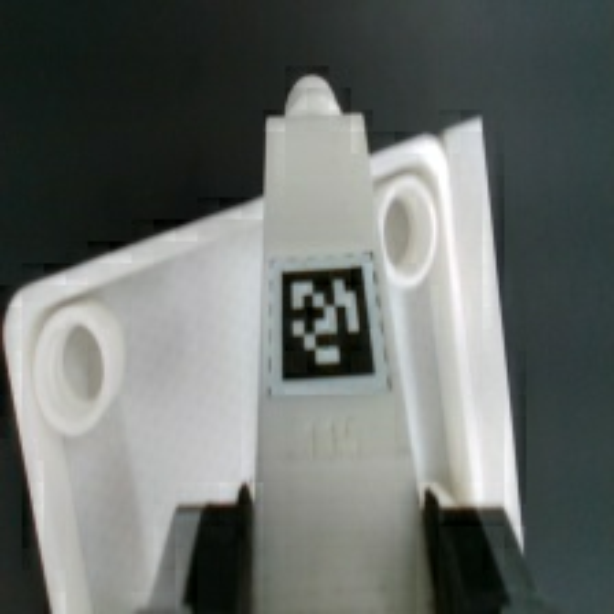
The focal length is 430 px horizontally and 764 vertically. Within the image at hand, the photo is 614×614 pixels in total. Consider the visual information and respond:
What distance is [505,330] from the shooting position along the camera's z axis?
0.266m

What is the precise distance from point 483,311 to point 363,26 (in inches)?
4.55

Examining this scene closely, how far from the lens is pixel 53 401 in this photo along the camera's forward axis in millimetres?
207

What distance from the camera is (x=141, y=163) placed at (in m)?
0.225

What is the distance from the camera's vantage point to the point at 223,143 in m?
0.232

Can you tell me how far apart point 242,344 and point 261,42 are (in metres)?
0.093

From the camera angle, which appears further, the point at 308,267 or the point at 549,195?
the point at 549,195

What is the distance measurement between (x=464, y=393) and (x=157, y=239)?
0.551 ft

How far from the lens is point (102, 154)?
0.221 meters

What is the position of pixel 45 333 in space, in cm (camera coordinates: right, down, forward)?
(-12.6, 0.8, 20.6)

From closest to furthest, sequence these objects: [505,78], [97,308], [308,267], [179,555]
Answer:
[179,555], [308,267], [97,308], [505,78]

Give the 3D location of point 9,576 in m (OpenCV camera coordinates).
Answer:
(-0.153, 0.078, 0.218)

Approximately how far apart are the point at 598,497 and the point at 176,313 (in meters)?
0.272

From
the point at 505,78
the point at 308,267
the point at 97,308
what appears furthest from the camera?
the point at 505,78

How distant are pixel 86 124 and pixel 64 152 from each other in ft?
0.043

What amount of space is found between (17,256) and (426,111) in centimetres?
22.2

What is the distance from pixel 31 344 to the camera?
0.684 feet

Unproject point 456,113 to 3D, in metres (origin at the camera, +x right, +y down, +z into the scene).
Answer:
(0.085, -0.063, 0.256)

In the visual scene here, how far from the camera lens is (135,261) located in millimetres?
220

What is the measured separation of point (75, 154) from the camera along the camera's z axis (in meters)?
0.219

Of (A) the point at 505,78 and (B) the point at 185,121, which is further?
(A) the point at 505,78

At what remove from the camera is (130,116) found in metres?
0.223

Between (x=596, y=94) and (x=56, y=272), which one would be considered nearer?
(x=56, y=272)
